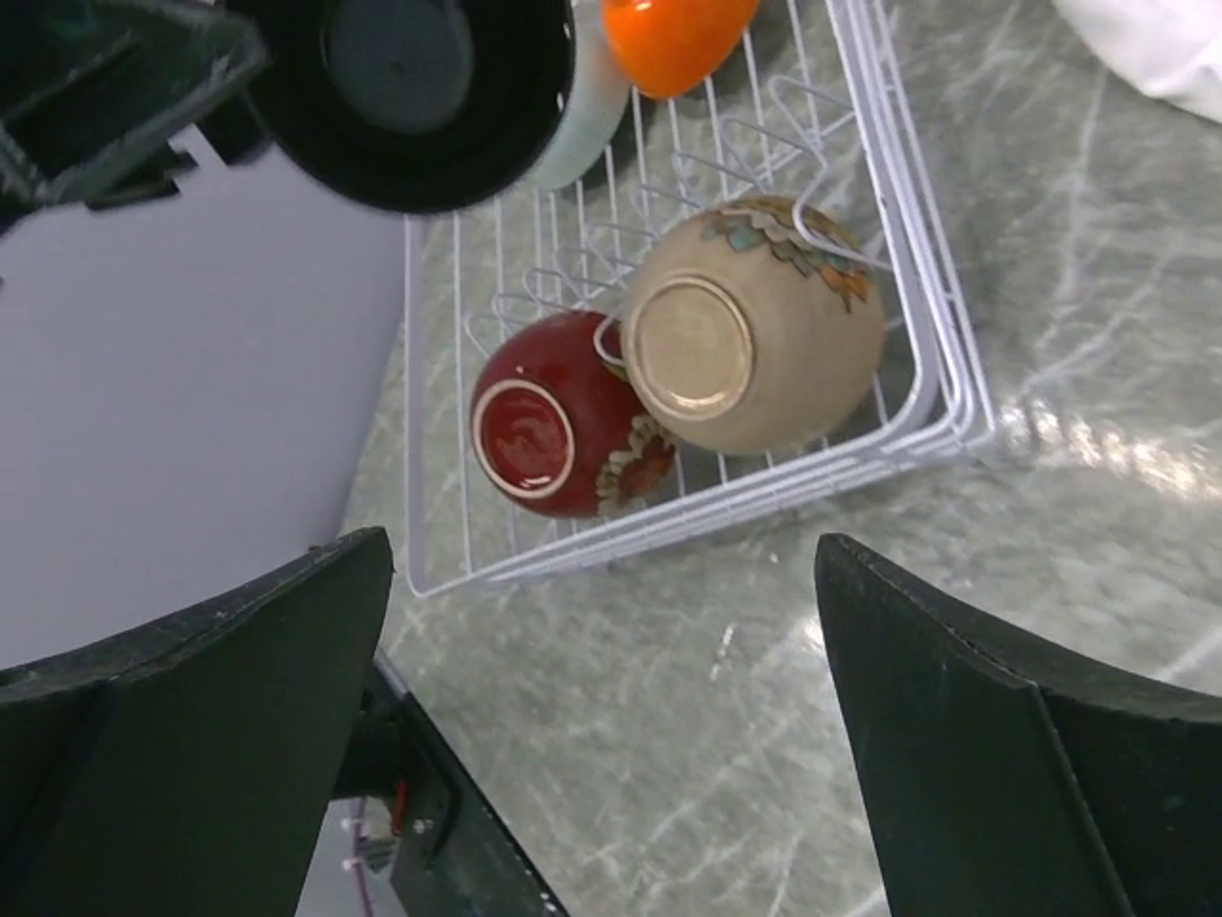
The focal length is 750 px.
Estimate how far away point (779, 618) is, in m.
0.371
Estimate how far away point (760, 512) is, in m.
0.384
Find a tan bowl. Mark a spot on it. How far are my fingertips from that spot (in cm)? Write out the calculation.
Where the fingertips would meet: at (598, 548), depth ≈ 14.9 cm
Tan bowl: at (755, 344), depth ≈ 28.0 cm
Ahead = object depth − fingertip depth = 28.0 − 14.9 = 13.1 cm
Right of the fingertips ≈ 5.3 cm
Down from the fingertips ≈ -5.9 cm
Straight-line distance = √(ahead² + right² + down²) = √(13.1² + 5.3² + (-5.9)²) = 15.3 cm
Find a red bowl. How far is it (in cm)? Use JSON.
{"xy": [564, 440], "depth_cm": 35.8}
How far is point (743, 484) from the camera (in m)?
0.253
